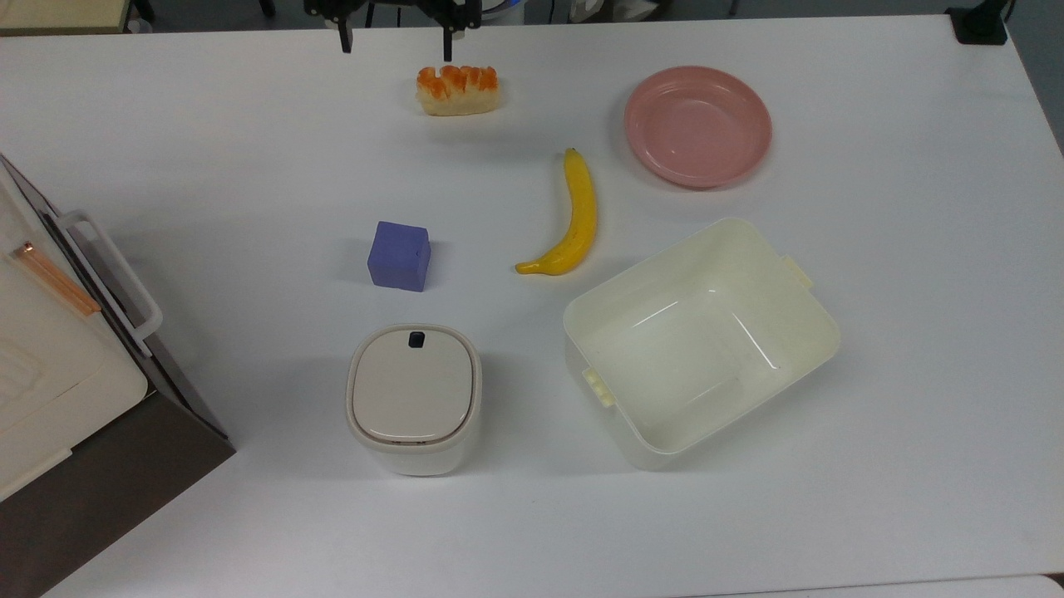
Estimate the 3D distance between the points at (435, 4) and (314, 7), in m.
0.104
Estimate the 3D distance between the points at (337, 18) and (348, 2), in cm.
2.7
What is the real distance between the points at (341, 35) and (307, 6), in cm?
3.9
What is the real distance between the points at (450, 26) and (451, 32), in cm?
1.4
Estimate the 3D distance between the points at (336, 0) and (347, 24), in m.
0.024
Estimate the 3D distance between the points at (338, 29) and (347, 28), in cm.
1.2
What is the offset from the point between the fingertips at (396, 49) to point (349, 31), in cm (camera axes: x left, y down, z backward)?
4.1, -1.2, 1.3
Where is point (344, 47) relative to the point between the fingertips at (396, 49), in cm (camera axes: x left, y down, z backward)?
4.5, 0.4, 1.6
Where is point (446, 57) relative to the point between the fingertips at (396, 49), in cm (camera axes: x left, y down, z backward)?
-4.7, 1.0, 0.6
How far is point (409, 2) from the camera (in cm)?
62.9
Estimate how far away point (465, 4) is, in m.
0.629
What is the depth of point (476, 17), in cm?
64.2
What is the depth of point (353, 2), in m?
0.622
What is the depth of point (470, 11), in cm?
63.6
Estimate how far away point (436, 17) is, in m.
0.636
